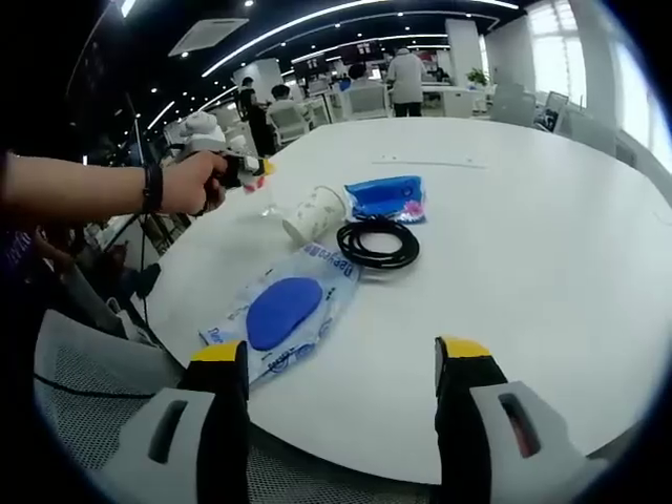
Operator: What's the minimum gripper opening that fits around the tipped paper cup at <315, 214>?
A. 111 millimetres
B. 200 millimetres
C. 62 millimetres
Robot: C
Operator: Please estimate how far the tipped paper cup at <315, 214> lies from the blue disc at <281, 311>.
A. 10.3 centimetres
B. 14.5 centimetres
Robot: B
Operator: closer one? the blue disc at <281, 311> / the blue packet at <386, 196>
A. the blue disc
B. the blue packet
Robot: A
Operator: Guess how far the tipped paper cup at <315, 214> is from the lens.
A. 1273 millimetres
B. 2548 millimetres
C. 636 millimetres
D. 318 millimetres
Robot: D
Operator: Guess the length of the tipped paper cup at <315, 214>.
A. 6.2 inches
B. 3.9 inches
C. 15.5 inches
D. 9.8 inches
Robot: B
